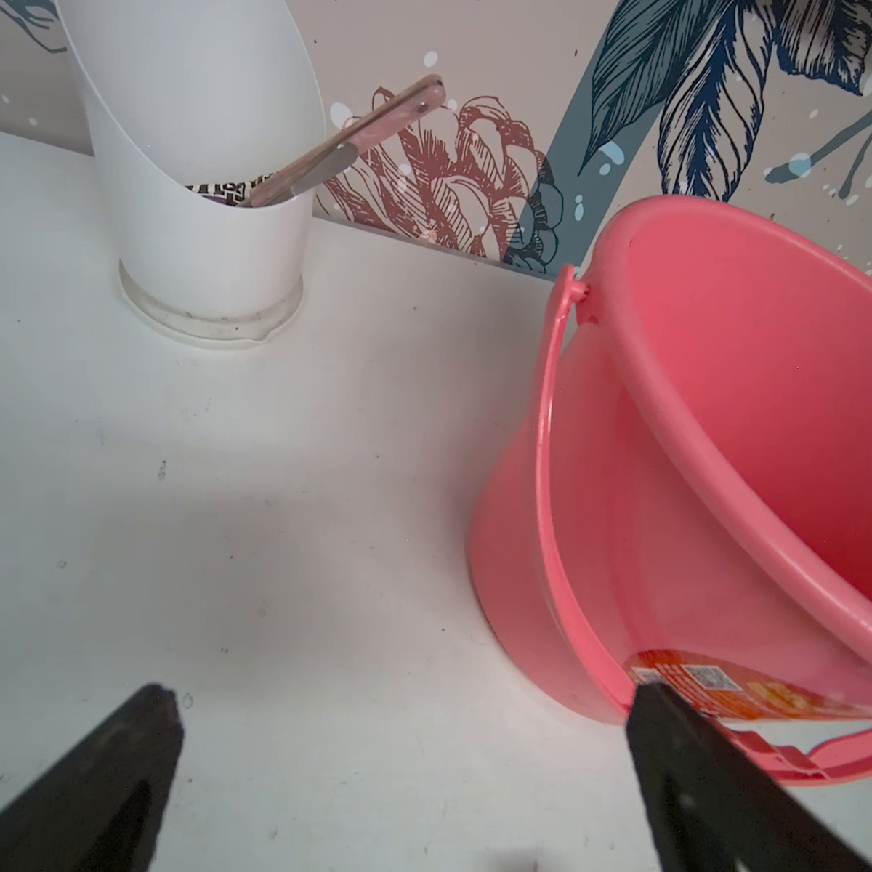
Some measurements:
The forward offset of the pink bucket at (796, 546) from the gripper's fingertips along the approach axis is 0.028 meters.
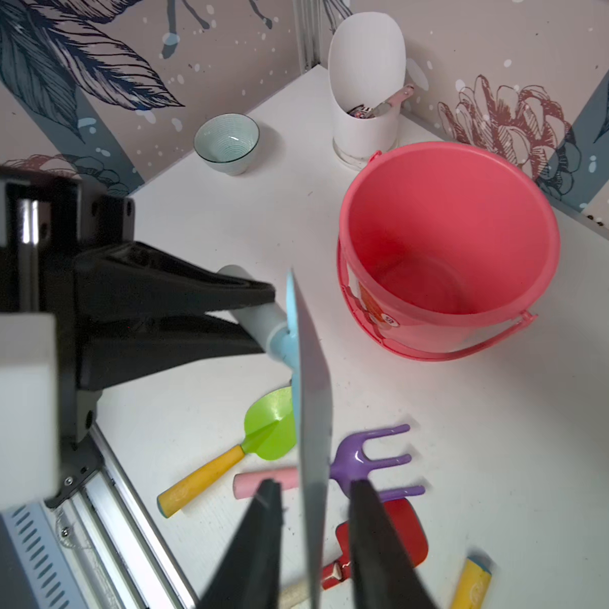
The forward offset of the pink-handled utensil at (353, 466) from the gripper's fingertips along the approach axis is 0.223 meters.
